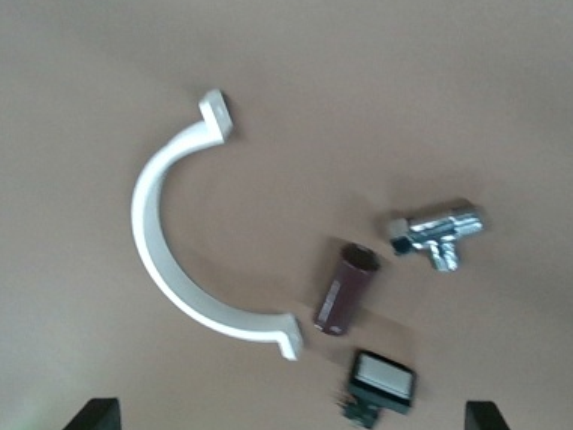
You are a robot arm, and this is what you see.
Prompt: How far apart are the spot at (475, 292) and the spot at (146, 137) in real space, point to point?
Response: Somewhere around 25 cm.

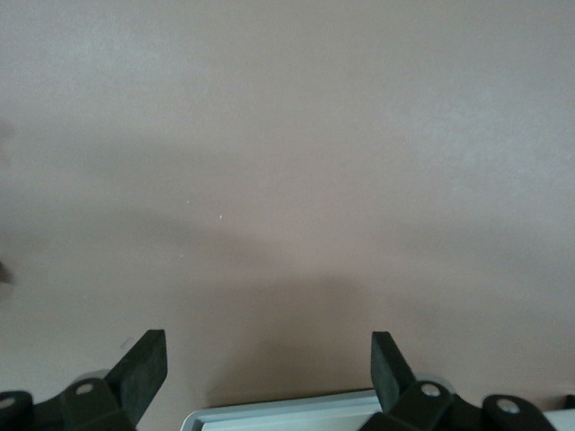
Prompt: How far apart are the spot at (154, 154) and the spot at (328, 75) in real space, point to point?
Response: Somewhere around 18 cm.

